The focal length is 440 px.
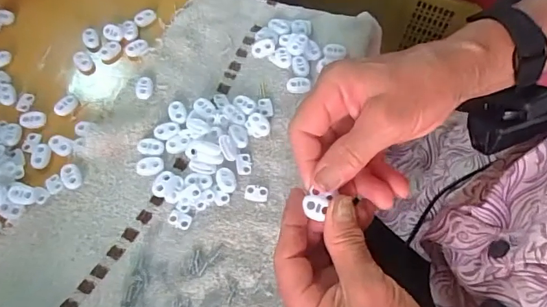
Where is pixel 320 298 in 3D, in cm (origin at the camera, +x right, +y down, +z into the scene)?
(2.8, 8.6, 26.6)

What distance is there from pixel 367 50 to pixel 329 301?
25.6 cm

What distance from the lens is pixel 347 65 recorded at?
0.925ft

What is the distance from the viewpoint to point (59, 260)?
335 millimetres

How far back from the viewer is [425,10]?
841 mm

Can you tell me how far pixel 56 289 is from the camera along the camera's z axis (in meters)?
0.326

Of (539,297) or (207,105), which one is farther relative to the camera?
(207,105)

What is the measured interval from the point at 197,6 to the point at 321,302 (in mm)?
318

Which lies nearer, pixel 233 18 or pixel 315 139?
pixel 315 139

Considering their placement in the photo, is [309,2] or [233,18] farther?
[309,2]

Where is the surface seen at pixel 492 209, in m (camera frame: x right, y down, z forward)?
(0.159, 0.041, 0.326)

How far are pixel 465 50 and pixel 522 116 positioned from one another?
0.078 metres

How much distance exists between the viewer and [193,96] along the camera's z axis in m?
0.401

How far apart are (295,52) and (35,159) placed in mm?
246

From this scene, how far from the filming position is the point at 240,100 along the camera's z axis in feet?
1.295

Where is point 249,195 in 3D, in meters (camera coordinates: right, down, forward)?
(-0.020, 0.034, 0.360)

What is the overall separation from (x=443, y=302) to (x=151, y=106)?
0.959 ft

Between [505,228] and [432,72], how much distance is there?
129 mm

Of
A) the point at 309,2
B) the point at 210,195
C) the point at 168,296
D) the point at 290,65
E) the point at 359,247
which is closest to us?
the point at 359,247

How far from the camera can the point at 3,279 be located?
328mm

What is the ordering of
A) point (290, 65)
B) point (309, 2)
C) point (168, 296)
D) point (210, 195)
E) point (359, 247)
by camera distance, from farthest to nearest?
1. point (309, 2)
2. point (290, 65)
3. point (210, 195)
4. point (168, 296)
5. point (359, 247)

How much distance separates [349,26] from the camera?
1.436 ft

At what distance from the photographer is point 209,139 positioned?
37.2 centimetres
